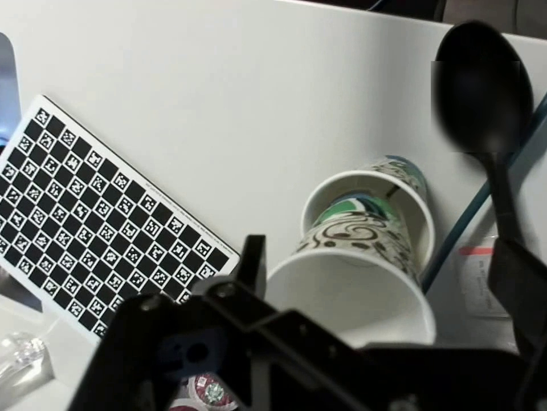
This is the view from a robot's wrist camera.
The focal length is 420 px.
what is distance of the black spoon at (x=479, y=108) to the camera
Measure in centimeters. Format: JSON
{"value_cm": 28.8}
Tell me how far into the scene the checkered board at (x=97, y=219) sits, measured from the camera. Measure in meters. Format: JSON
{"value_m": 0.492}
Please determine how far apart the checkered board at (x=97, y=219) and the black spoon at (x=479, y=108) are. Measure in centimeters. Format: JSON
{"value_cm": 41.1}
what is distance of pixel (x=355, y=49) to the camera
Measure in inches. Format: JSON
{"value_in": 13.5}
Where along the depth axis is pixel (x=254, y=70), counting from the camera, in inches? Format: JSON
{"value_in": 15.2}
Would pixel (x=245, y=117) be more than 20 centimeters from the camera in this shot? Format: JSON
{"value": true}
